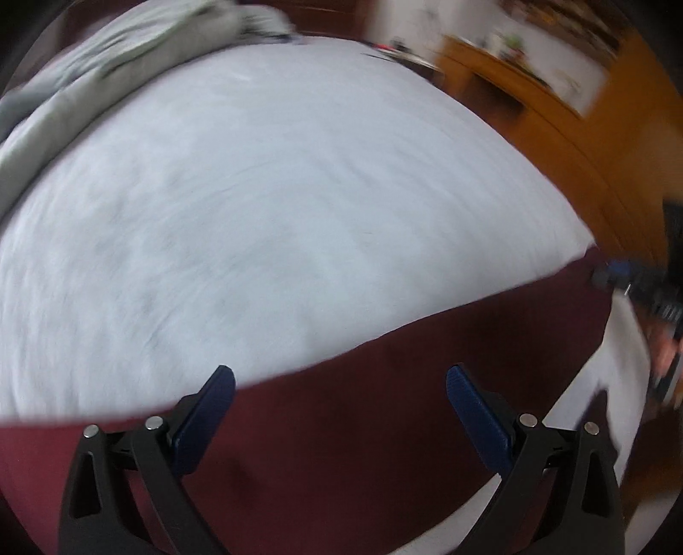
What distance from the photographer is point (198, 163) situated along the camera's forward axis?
0.857 feet

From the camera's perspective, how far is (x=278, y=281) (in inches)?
8.13

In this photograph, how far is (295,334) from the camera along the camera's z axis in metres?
0.188

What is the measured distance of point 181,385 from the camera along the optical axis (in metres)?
0.151

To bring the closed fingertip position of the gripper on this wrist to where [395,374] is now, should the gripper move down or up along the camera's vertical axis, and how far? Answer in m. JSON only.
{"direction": "down", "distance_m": 0.027}

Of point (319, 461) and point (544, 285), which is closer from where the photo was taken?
point (319, 461)

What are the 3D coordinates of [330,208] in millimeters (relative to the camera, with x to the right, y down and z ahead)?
(-10, -81, 256)

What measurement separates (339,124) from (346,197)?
0.589 ft

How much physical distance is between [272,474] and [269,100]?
0.522 metres

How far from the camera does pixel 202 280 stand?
0.193m

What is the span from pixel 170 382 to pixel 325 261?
0.522ft

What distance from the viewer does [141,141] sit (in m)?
0.269

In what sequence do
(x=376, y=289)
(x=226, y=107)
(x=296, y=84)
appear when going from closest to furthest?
(x=376, y=289), (x=226, y=107), (x=296, y=84)

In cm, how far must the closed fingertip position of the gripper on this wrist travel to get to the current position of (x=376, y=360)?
6.4

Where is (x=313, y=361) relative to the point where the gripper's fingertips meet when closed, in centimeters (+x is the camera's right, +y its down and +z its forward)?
(-1.9, 1.6, 5.0)

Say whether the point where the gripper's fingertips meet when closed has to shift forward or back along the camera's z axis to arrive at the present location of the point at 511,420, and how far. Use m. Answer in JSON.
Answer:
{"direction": "back", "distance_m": 0.065}

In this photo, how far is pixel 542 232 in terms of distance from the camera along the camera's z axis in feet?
1.028

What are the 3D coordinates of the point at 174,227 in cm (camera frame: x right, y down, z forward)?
(-16.1, -6.0, 21.2)

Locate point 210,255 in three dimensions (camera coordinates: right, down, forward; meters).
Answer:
(-0.113, -0.029, 0.206)

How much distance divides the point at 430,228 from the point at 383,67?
0.775m

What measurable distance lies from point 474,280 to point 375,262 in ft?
0.340

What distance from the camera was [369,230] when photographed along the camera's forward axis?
0.249 m

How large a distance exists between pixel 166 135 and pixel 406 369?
445 millimetres

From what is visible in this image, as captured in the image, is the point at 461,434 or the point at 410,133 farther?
the point at 410,133

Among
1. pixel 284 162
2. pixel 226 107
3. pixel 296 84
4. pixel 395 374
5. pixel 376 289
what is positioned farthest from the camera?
pixel 296 84

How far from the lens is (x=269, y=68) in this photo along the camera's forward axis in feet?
1.505

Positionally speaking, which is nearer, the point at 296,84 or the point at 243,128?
the point at 243,128
